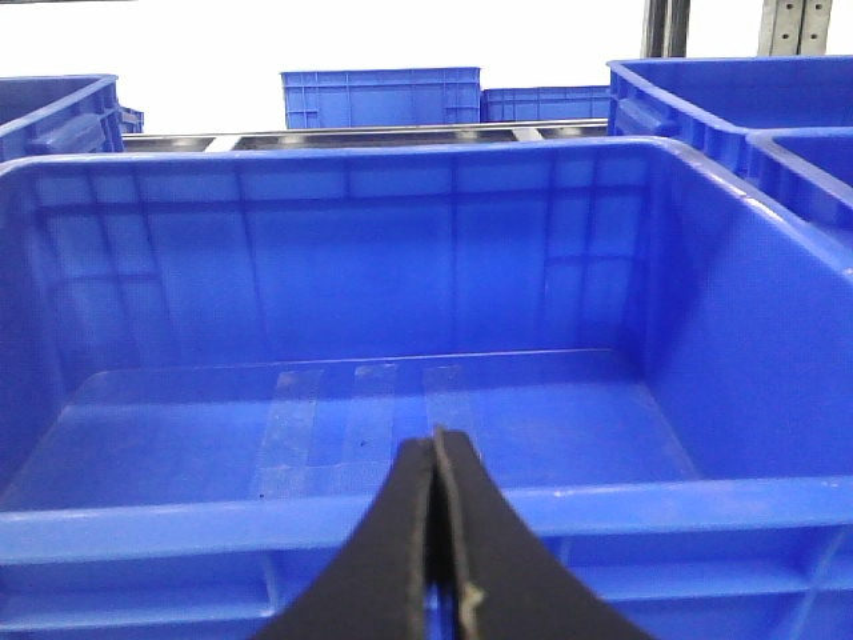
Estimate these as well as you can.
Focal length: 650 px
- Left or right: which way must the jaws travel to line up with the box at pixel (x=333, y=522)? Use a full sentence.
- Aligning the TCP with the box at pixel (x=333, y=522) requires a shift to the left.
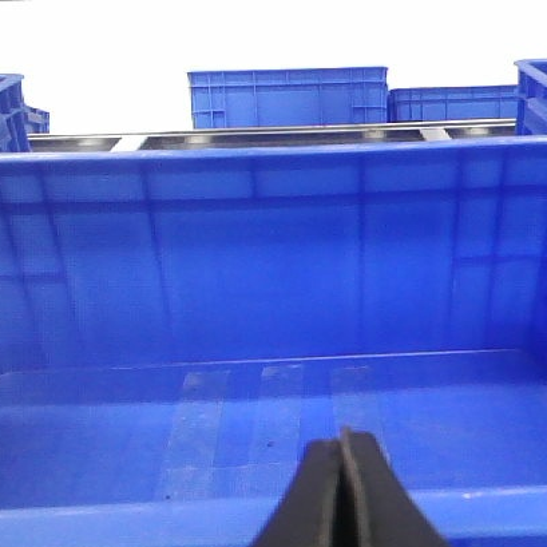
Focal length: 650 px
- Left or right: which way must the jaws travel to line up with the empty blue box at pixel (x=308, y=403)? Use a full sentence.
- Aligning the TCP with the empty blue box at pixel (x=308, y=403) requires a shift to the left.
